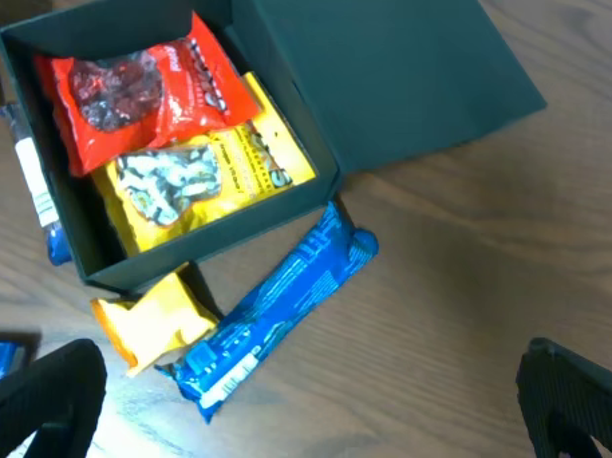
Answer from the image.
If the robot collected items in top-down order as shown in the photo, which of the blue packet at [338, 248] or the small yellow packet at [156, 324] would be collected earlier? The blue packet.
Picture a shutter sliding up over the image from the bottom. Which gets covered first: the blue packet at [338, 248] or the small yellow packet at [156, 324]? The small yellow packet.
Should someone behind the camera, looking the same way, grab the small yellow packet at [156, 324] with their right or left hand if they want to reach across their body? Right.
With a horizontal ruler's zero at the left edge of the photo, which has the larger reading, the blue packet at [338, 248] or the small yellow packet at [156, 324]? The blue packet.
